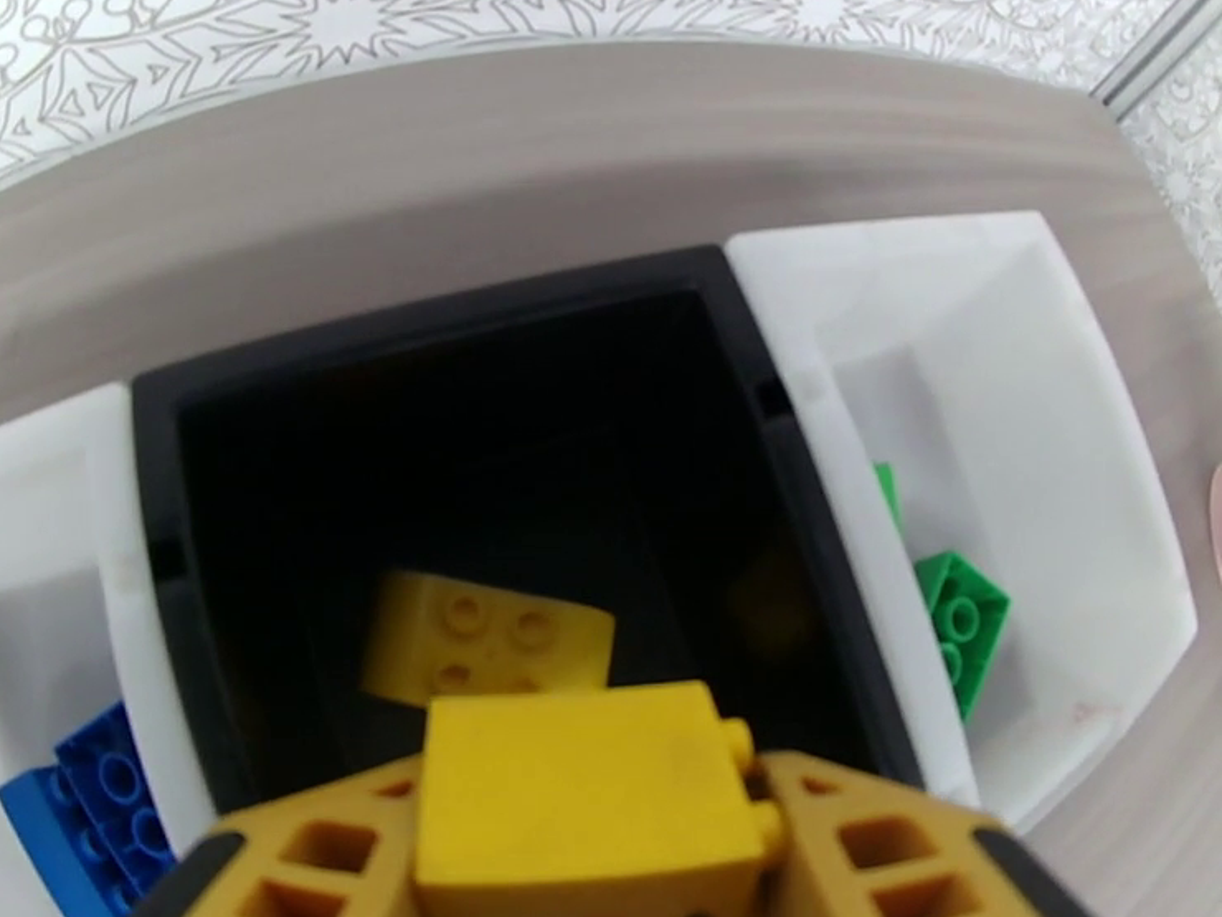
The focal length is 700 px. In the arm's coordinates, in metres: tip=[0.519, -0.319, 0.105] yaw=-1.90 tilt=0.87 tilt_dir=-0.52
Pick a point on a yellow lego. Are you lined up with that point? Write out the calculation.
Yellow lego: at (580, 831)
Spot straight below the gripper: (609, 791)
Error right in the image ≈ -0.010 m
Error up in the image ≈ 0.000 m
Image right, in the arm's axes = (cos(yaw), sin(yaw)) = (cos(-1.90), sin(-1.90)) = (-0.323, -0.946)
Image up, in the arm's axes = (-sin(yaw), cos(yaw)) = (0.946, -0.323)
Move = error right × image right + error up × image up = -0.010 × (-0.323, -0.946) + 0.000 × (0.946, -0.323) = (0.003, 0.009) m
Goal = tip + move = (0.519, -0.319) + (0.003, 0.009) = (0.522, -0.310) m
Length of the move = √(0.003² + 0.009²) = 0.009 m
Lined up (within 0.02 m)? 0.009 < 0.02, so yes
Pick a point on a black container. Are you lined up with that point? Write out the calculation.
Black container: at (200, 468)
Spot straight below the gripper: (609, 791)
Error right in the image ≈ -0.071 m
Error up in the image ≈ 0.049 m
Image right, in the arm's axes = (cos(yaw), sin(yaw)) = (cos(-1.90), sin(-1.90)) = (-0.323, -0.946)
Image up, in the arm's axes = (-sin(yaw), cos(yaw)) = (0.946, -0.323)
Move = error right × image right + error up × image up = -0.071 × (-0.323, -0.946) + 0.049 × (0.946, -0.323) = (0.069, 0.051) m
Goal = tip + move = (0.519, -0.319) + (0.069, 0.051) = (0.588, -0.268) m
Length of the move = √(0.069² + 0.051²) = 0.086 m
Lined up (within 0.02 m)? 0.086 ≥ 0.02, so no
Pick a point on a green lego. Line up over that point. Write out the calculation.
Green lego: at (956, 627)
Spot straight below the gripper: (609, 791)
Error right in the image ≈ 0.127 m
Error up in the image ≈ 0.030 m
Image right, in the arm's axes = (cos(yaw), sin(yaw)) = (cos(-1.90), sin(-1.90)) = (-0.323, -0.946)
Image up, in the arm's axes = (-sin(yaw), cos(yaw)) = (0.946, -0.323)
Move = error right × image right + error up × image up = 0.127 × (-0.323, -0.946) + 0.030 × (0.946, -0.323) = (-0.013, -0.130) m
Goal = tip + move = (0.519, -0.319) + (-0.013, -0.130) = (0.506, -0.449) m
Length of the move = √((-0.013)² + (-0.130)²) = 0.131 m
Lined up before the move (within 0.02 m)? 0.131 ≥ 0.02, so no
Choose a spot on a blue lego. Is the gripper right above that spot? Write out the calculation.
Blue lego: at (75, 798)
Spot straight below the gripper: (609, 791)
Error right in the image ≈ -0.122 m
Error up in the image ≈ -0.028 m
Image right, in the arm's axes = (cos(yaw), sin(yaw)) = (cos(-1.90), sin(-1.90)) = (-0.323, -0.946)
Image up, in the arm's axes = (-sin(yaw), cos(yaw)) = (0.946, -0.323)
Move = error right × image right + error up × image up = -0.122 × (-0.323, -0.946) + (-0.028) × (0.946, -0.323) = (0.013, 0.124) m
Goal = tip + move = (0.519, -0.319) + (0.013, 0.124) = (0.532, -0.195) m
Length of the move = √(0.013² + 0.124²) = 0.125 m
Lined up (within 0.02 m)? 0.125 ≥ 0.02, so no
